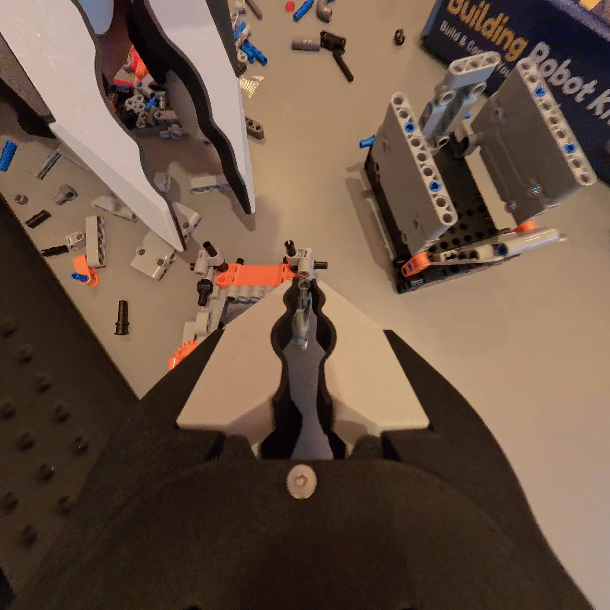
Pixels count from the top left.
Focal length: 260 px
Give the depth of pixel <102, 112> relative to the camera. (in cm) A rough figure will do. Reply in plain English.

Looks like 10 centimeters.

Check which of pixel <193, 188> and pixel <136, 16> is farther from the camera. Reply in plain English.

My answer is pixel <193, 188>.

Which of pixel <593, 560> or pixel <74, 72> is the shorter distance from the camera? Reply in plain English.

Pixel <74, 72>.

Camera-to-pixel <182, 486> range (cm)? A rough figure will do. Reply in plain English.

Roughly 5 centimeters.

If I drew a straight line from pixel <45, 195> to pixel <136, 16>, how long would it be (cm)? A rough figure will do. Reply in plain English.

Somewhere around 16 centimeters.

